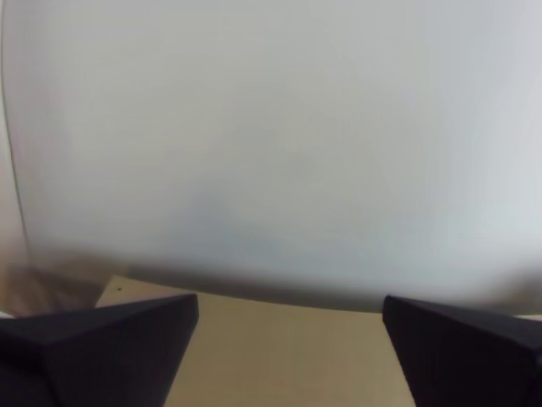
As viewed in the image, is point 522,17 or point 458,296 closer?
point 522,17

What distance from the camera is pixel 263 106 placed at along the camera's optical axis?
17.16 inches

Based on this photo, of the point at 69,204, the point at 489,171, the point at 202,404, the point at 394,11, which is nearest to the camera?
the point at 202,404

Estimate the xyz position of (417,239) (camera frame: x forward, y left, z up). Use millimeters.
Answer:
(522, -259, -62)

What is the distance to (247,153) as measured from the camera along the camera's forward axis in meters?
0.47

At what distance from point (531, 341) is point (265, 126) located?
436 millimetres

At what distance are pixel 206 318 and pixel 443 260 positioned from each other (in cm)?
44.5

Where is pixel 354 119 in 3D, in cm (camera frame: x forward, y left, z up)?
(43.4, -11.8, 12.1)

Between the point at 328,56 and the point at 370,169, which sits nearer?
the point at 328,56

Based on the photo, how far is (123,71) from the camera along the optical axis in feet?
1.37

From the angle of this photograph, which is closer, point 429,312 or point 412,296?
point 429,312

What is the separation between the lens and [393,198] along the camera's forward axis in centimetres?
48.9

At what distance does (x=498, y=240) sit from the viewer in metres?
0.51

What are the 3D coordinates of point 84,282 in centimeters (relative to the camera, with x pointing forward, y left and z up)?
(64.9, 44.8, -18.1)

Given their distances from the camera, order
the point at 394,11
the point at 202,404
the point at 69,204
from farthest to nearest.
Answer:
the point at 69,204 → the point at 394,11 → the point at 202,404

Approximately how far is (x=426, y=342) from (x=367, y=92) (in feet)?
1.32

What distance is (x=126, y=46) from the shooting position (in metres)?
0.40

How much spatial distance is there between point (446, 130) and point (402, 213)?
6.21 inches

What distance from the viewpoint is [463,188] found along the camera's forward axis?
468mm

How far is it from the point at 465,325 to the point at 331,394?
0.35 metres

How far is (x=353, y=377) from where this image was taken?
0.36m

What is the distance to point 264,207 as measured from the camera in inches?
20.25

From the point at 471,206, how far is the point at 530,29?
333 millimetres
